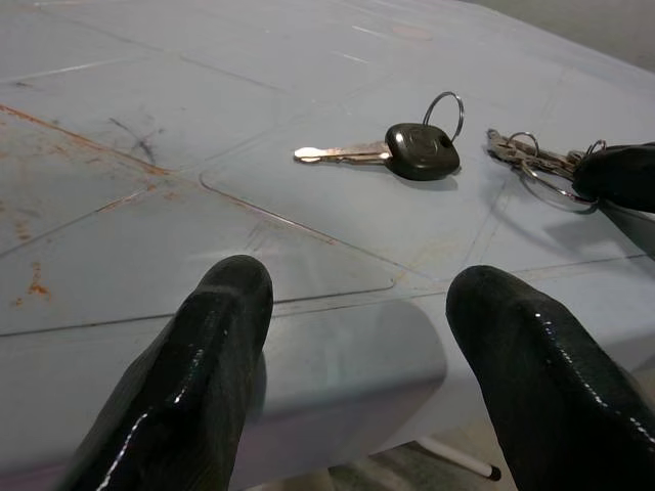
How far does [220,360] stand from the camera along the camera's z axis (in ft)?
0.22

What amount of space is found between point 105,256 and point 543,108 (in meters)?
0.31

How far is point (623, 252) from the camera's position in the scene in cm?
18.2

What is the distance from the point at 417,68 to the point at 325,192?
8.47 inches

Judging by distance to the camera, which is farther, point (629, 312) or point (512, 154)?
point (512, 154)

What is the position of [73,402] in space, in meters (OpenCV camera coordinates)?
(-0.054, 0.034, 0.086)

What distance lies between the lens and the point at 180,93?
0.21 m

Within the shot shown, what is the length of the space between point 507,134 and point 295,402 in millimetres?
216

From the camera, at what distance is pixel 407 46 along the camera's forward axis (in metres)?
0.38

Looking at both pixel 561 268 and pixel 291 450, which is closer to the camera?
pixel 291 450

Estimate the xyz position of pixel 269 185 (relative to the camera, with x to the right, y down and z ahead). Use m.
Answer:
(-0.024, -0.021, 0.161)

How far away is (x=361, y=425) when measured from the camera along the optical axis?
0.364 ft

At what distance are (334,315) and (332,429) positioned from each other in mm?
30

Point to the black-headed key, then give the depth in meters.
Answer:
[422,151], 0.188 meters

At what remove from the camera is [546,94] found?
341mm

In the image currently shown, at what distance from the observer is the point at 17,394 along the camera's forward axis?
8.5 cm

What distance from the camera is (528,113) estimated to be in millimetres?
292

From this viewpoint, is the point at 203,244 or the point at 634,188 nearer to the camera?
the point at 203,244
